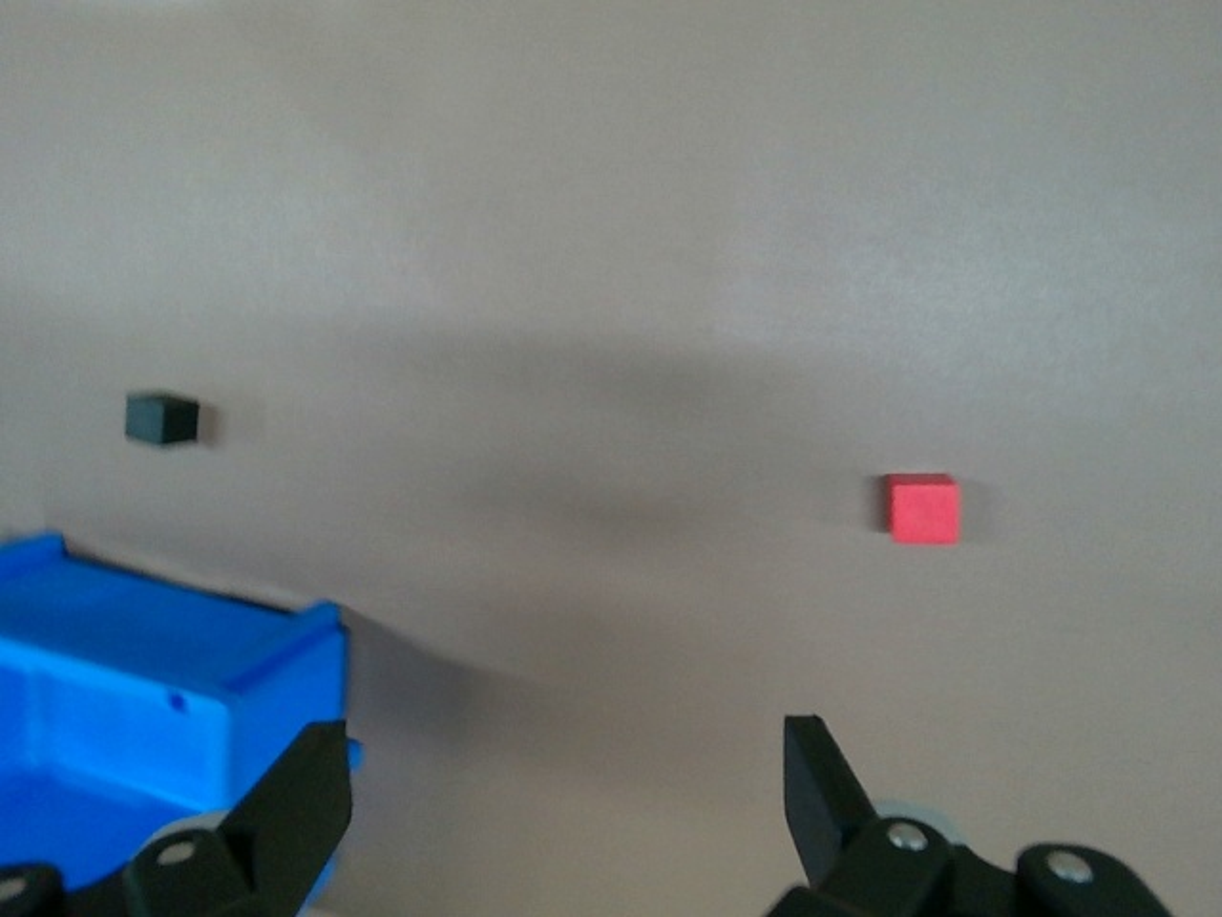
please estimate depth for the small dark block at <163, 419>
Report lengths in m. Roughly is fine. Roughly 0.55 m
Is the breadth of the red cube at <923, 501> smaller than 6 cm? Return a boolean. True
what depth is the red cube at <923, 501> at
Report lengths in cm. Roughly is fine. Roughly 42 cm
